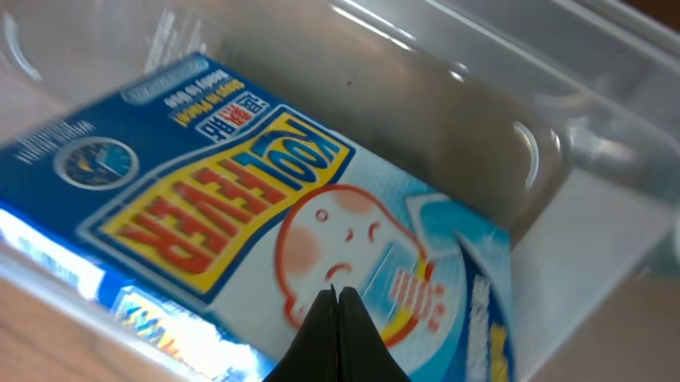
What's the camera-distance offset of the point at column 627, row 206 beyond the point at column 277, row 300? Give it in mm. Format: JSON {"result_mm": 61}
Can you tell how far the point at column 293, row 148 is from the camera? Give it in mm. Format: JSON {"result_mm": 146}
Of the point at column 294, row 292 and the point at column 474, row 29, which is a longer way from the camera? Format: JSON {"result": "point at column 474, row 29"}
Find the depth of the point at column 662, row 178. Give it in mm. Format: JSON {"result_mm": 165}
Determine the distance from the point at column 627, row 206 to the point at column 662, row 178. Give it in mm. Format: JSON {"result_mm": 19}
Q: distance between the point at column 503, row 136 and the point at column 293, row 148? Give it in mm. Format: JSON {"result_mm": 104}
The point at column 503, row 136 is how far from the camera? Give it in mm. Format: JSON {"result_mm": 170}
